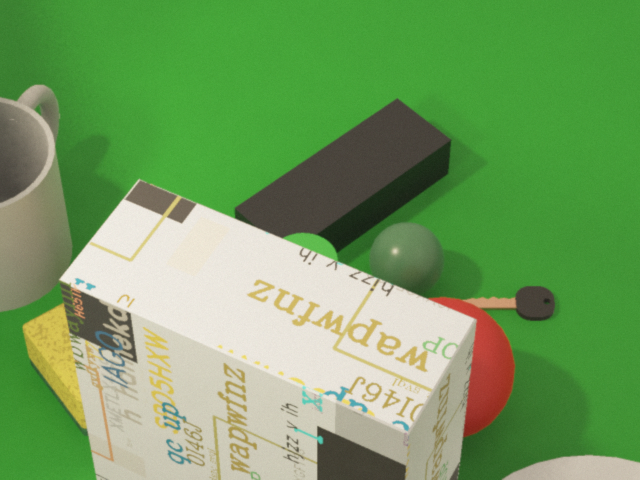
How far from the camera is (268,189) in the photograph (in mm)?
933

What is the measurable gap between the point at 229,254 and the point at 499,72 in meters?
0.377

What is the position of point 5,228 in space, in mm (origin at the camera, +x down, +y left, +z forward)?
(-6, 158, 869)

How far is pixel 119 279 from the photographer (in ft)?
2.261

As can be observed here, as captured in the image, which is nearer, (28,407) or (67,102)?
(28,407)

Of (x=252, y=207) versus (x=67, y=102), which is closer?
(x=252, y=207)

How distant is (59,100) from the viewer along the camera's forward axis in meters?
1.015

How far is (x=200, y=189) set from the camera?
97.1 cm

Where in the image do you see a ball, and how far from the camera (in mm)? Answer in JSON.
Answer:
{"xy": [407, 257], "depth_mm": 894}

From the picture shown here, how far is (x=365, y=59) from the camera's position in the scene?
1036mm

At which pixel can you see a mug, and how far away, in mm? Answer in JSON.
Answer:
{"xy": [37, 208], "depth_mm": 876}

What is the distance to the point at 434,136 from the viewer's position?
0.958 metres

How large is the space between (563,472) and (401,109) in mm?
241

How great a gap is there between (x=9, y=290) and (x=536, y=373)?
0.277 m

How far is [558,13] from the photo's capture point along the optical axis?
1061 millimetres

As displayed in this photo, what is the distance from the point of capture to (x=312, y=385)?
65.7 centimetres

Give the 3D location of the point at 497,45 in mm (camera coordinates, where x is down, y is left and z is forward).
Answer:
(-117, -107, 1044)

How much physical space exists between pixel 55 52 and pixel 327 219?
226 mm

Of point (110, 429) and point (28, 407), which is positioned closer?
point (110, 429)
